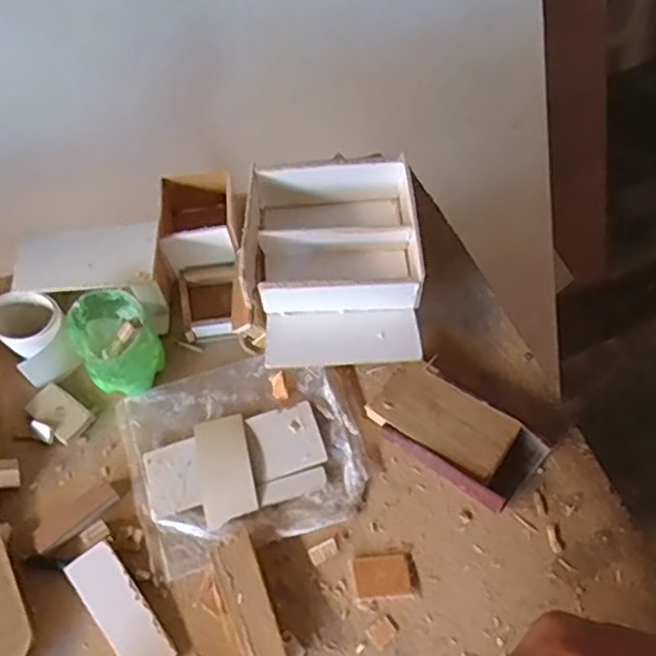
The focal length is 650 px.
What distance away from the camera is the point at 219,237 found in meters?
0.546

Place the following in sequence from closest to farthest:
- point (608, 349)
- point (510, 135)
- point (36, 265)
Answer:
point (36, 265) → point (510, 135) → point (608, 349)

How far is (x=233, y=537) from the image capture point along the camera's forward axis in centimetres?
45.1

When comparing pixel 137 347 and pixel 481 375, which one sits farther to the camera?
pixel 481 375

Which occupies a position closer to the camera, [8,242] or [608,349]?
[8,242]

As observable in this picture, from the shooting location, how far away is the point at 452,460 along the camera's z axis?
47.5cm

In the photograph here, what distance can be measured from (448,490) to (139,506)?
0.226 metres

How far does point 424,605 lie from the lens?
44.1 cm

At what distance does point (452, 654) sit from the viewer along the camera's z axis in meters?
0.424

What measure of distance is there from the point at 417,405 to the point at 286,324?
4.74 inches

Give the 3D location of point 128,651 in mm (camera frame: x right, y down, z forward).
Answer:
(-130, 210, 424)

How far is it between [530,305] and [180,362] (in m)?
1.059

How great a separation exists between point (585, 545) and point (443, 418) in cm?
13.1

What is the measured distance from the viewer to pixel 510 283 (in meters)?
1.404

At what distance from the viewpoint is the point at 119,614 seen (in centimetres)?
43.3

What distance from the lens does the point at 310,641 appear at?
1.413 feet

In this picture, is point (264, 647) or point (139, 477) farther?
point (139, 477)

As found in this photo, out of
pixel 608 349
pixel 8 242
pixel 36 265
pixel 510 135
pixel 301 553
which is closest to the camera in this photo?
pixel 301 553

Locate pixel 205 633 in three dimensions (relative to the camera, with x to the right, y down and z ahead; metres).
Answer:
(-0.081, 0.202, 0.432)

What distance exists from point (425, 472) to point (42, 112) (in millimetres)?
803

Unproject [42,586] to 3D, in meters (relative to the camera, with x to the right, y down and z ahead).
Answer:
(-0.195, 0.177, 0.446)

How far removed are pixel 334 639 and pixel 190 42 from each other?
0.801 metres

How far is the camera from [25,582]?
446 millimetres
